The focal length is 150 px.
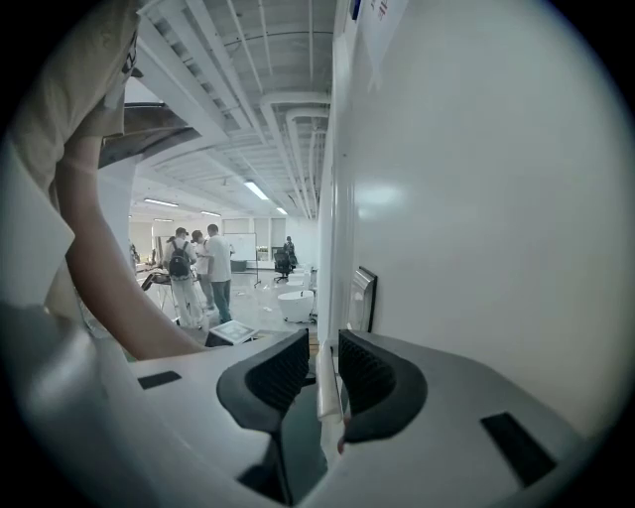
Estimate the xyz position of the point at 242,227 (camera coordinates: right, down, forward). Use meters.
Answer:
(-2.317, -0.816, 4.045)

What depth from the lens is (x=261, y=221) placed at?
4.169 metres

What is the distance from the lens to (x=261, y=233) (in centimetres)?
421.5

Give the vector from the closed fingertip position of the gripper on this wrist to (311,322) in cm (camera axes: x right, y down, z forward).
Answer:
(-18.7, 120.8, 253.0)

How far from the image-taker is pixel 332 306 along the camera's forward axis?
387 millimetres

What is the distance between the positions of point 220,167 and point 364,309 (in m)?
2.895

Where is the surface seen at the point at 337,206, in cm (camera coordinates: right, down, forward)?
(4.0, -11.9, 35.2)

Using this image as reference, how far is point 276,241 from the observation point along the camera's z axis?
439.2 cm

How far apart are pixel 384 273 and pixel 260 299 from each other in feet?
12.558

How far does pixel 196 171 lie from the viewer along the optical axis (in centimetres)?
210.0

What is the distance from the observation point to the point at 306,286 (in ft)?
11.999

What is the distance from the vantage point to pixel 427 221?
0.286 feet

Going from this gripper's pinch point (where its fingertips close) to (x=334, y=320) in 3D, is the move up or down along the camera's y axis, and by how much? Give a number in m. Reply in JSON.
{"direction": "down", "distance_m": 0.120}

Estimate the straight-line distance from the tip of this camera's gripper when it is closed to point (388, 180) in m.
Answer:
0.158

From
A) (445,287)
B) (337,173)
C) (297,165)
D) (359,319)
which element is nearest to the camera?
(445,287)

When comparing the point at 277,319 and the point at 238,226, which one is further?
the point at 238,226

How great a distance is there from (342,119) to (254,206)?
14.103 ft

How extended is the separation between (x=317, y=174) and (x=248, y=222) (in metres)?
2.767

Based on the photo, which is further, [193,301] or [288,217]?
[288,217]

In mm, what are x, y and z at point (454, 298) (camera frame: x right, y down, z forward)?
(71, 23, 62)

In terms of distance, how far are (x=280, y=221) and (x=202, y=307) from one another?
3027mm

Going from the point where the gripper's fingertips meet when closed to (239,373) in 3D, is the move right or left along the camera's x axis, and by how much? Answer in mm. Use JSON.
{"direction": "left", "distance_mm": 26}

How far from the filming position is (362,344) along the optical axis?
82mm

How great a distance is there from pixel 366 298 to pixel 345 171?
0.278 m

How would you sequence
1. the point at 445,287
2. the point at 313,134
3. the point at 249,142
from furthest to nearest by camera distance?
the point at 249,142 > the point at 313,134 > the point at 445,287

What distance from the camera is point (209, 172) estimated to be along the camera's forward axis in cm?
224.1
